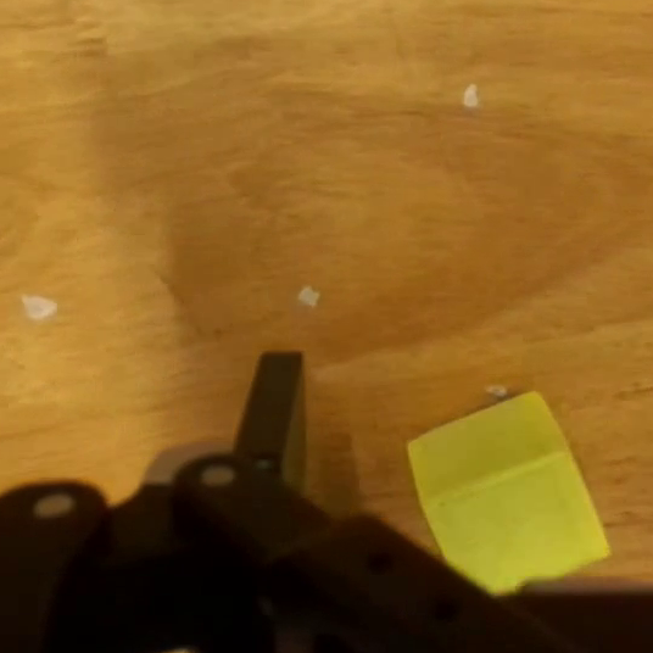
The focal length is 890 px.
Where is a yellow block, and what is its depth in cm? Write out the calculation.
Position in the image: (500, 481)
Opposite edges: (432, 529), (577, 470)
Span in pixels = √((577 − 432)² + (529 − 470)²) = 157 px
Physical span ≈ 3.3 cm
Distance from the camera = focal length × physical span / span in pixels = 890 × 3.3 / 157 = 18.7 cm
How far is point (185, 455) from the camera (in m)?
0.215
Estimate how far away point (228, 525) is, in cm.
10.4
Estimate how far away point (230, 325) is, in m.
0.209
